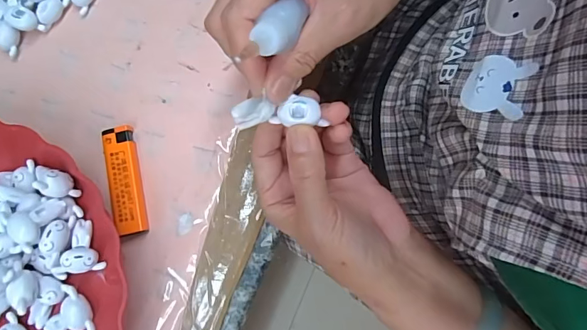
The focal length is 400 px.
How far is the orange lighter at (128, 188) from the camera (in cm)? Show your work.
Edges: (115, 127), (133, 235)
True size ≈ 8.2 cm
Size in the image = sqrt((133 - 115)^2 + (235 - 127)^2) = 109 px
Distance = focal length * true size / size in the image = 400 * 8.2 / 109 = 30.1 cm
